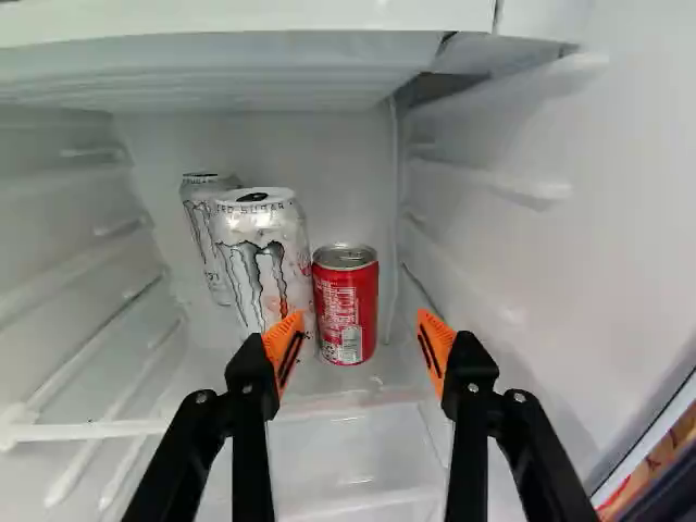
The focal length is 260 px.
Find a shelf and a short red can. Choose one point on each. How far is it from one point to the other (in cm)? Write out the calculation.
Shelf: pixel (219, 83), depth ≈ 18.1 cm
Short red can: pixel (345, 305), depth ≈ 21.1 cm
Gap in the image plane ≈ 18.3 cm
Depth gap = 21.1 - 18.1 = 3.0 cm
Total distance = √(gap in the image plane² + depth gap²) = √(18.3² + 3.0²) = 18.5 cm
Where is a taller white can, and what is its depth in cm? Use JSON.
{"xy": [261, 262], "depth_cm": 17.3}
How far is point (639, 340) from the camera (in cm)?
10.9
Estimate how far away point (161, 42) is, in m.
0.114
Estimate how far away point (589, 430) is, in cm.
13.3
